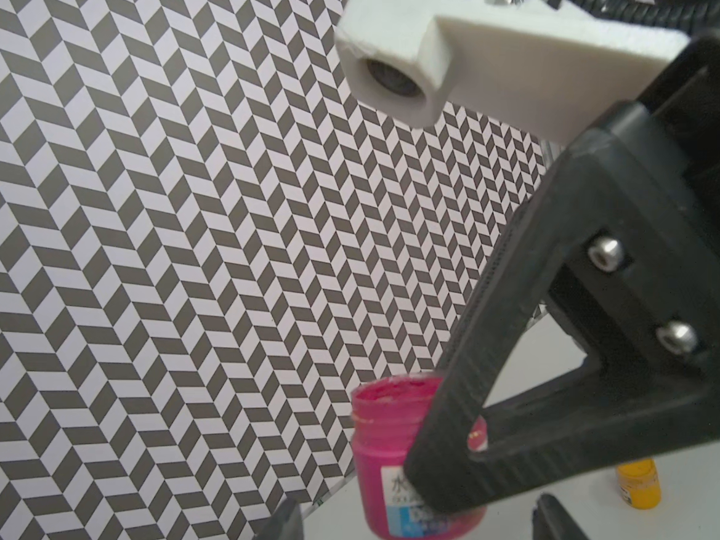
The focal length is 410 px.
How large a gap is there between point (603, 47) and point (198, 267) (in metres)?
0.457

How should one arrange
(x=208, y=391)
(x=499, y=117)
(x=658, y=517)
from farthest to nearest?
(x=208, y=391) > (x=658, y=517) > (x=499, y=117)

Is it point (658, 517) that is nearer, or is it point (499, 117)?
point (499, 117)

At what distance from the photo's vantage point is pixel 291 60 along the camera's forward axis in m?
0.517

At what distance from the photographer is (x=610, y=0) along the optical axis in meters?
0.110

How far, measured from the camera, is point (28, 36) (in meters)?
0.410

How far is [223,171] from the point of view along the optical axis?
0.488m

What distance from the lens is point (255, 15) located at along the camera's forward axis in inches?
19.58

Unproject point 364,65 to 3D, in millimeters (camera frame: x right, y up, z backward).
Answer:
(2, 54, -117)

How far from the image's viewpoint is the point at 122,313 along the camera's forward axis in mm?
449

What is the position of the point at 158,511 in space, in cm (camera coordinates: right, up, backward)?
(-21.6, -24.7, -47.0)

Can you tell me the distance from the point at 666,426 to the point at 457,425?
0.142 feet

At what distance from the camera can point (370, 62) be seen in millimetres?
115

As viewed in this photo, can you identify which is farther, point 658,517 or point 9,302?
point 9,302

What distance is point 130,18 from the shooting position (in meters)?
0.444

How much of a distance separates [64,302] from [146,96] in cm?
21.0

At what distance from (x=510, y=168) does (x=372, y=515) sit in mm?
683
